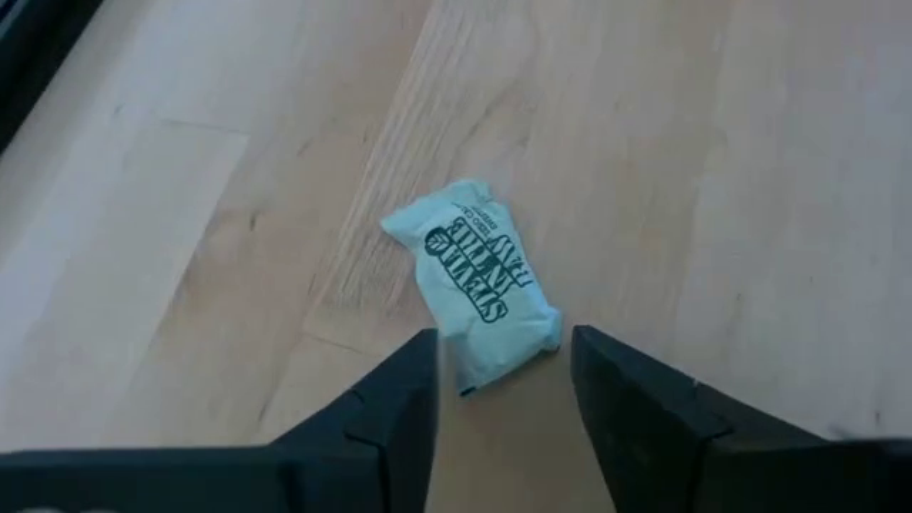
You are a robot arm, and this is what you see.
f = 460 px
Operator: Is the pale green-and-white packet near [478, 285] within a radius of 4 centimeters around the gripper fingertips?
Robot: yes
